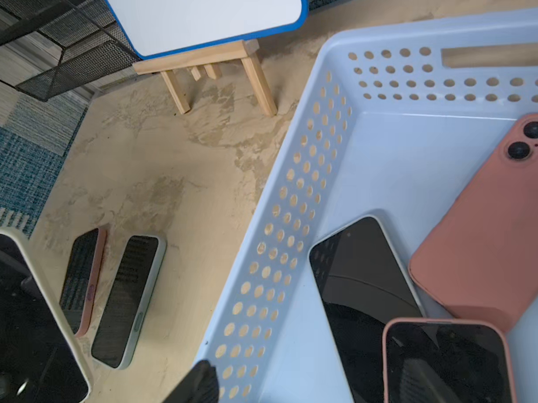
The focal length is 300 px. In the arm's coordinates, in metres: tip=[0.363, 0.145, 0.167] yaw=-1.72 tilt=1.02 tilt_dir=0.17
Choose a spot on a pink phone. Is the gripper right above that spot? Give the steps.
Pink phone: pixel (535, 199)
Spot straight below the gripper: (399, 380)
Gap right in the image ≈ 0.107 m
Gap up in the image ≈ 0.105 m
Image right, in the arm's axes = (cos(yaw), sin(yaw)) = (cos(-1.72), sin(-1.72)) = (-0.149, -0.989)
Image up, in the arm's axes = (-sin(yaw), cos(yaw)) = (0.989, -0.149)
Move = gap right × image right + gap up × image up = 0.107 × (-0.149, -0.989) + 0.105 × (0.989, -0.149) = (0.088, -0.121) m
Goal = tip + move = (0.363, 0.145) + (0.088, -0.121) = (0.451, 0.024) m
Distance to move = √(0.088² + (-0.121)²) = 0.150 m
Lined up (within 0.02 m)? 0.150 ≥ 0.02, so no
